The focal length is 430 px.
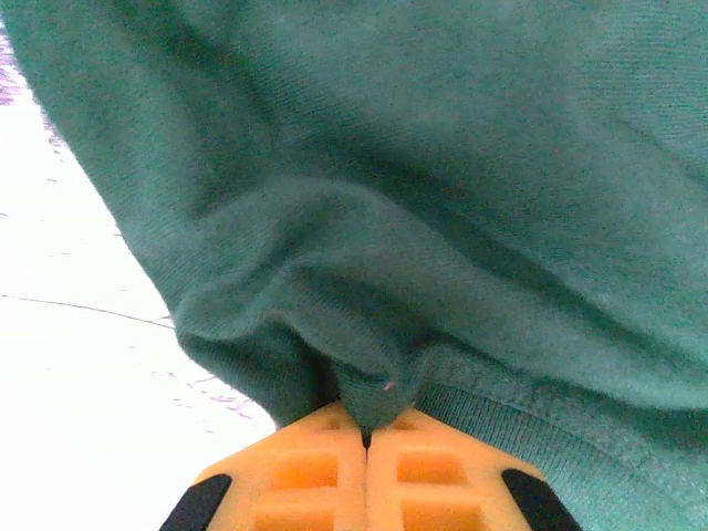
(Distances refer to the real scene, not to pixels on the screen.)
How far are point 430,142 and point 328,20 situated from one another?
0.099ft

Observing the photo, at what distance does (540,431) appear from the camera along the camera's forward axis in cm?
8.9

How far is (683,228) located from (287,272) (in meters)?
0.079

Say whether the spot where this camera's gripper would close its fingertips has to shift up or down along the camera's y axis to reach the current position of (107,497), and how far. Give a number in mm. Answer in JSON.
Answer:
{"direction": "down", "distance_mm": 21}

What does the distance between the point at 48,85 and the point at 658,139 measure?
122 millimetres

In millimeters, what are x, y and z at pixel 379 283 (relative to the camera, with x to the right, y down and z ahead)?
(4, 3, 85)

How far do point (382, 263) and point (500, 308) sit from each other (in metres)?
0.026

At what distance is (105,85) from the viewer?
0.280 ft

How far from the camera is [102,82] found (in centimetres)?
8.5

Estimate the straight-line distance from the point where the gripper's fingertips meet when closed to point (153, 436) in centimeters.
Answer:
5.0

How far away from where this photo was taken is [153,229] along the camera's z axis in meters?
0.087

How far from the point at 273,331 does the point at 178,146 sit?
0.041 m

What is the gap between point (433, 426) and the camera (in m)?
0.078

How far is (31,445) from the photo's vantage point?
0.102 m

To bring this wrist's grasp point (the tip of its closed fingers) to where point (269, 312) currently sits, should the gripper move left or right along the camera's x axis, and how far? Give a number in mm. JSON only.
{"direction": "left", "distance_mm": 19}

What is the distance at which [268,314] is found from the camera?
3.26 inches

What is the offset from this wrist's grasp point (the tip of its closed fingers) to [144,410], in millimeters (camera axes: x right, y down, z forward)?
(-51, -1, 5)

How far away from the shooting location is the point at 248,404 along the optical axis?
98 mm

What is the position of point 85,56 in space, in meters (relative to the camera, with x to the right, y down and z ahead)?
(-0.054, -0.041, 0.084)

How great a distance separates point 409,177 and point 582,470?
71mm

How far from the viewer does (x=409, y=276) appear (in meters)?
0.085

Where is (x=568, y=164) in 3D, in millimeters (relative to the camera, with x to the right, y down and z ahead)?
(41, -20, 84)
